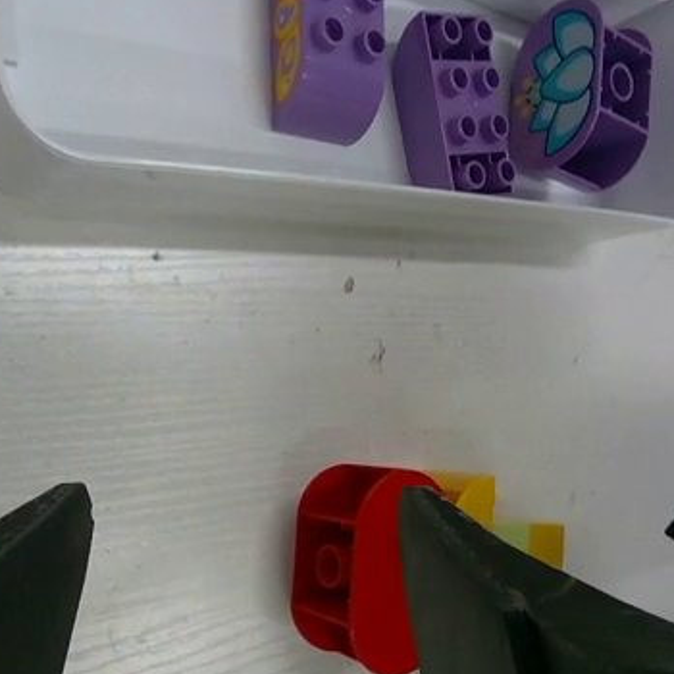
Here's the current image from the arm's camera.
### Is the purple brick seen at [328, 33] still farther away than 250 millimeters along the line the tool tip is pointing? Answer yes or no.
no

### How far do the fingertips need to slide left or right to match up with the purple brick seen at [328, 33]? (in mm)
To be in line with the purple brick seen at [328, 33], the fingertips should slide 20 millimeters right.

